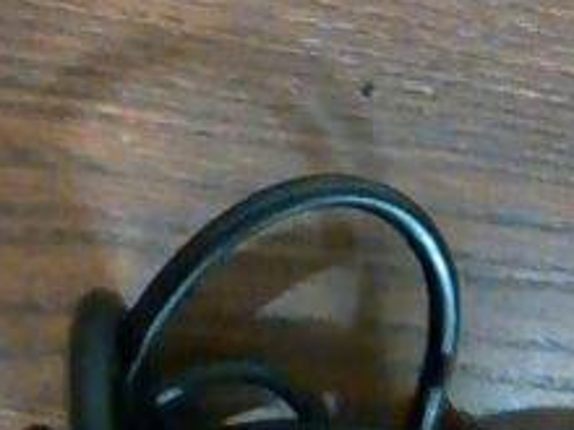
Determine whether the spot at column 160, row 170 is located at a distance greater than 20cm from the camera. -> no
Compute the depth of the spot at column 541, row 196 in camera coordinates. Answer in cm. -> 12.0cm
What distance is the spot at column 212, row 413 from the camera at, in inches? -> 4.4in
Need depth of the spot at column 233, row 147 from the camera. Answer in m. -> 0.102m
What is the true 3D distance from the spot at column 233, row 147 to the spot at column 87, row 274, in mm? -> 23mm
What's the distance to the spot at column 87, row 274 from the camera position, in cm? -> 10.0cm
